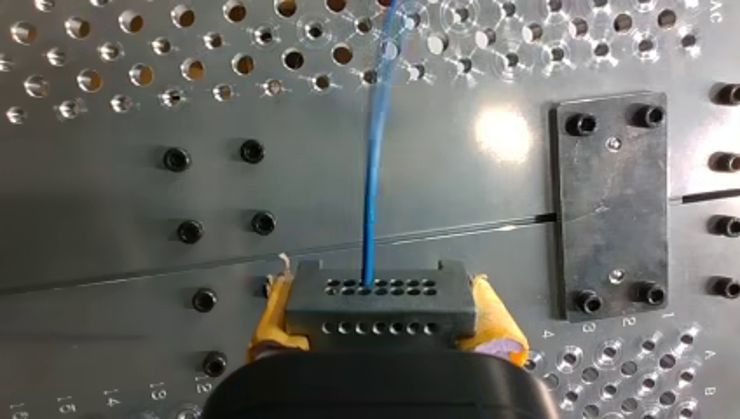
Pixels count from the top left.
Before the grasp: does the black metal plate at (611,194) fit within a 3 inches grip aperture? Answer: Yes
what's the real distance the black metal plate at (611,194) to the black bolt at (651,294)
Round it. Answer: 2 inches
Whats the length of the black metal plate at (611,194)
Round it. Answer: 4 inches
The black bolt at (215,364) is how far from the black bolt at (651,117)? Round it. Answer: 9 inches
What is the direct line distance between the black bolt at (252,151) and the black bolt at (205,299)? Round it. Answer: 3 inches
